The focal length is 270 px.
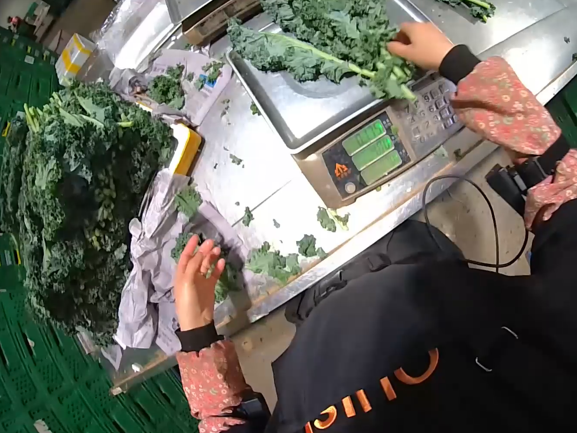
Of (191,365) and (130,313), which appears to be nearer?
(191,365)

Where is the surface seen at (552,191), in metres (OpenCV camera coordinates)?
(0.254, -0.024, 0.163)

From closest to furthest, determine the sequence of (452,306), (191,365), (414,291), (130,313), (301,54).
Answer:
(452,306) < (414,291) < (191,365) < (301,54) < (130,313)

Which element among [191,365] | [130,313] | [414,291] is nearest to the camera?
[414,291]

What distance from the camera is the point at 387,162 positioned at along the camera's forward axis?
419 mm

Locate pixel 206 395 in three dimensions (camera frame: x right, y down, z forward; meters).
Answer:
(-0.126, 0.252, 0.305)

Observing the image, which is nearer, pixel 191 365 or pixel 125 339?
pixel 191 365

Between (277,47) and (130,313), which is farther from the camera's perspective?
(130,313)

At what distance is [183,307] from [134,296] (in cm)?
26.0

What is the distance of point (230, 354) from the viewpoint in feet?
1.153

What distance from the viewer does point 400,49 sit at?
0.935ft

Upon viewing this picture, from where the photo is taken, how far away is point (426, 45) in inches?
9.74

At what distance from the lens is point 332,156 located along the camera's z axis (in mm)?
409

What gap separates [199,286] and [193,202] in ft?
0.651

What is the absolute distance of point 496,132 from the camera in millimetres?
211

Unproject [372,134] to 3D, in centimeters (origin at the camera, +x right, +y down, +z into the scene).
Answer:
(13.3, -13.2, 39.9)

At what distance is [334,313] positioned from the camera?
0.920ft

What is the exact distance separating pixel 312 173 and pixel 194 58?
1.475 ft

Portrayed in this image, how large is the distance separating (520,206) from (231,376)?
46.2 centimetres

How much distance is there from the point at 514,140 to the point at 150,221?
0.620 m

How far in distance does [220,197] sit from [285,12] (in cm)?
37.5

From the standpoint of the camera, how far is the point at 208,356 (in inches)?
12.77

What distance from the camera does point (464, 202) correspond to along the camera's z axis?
1.126 m
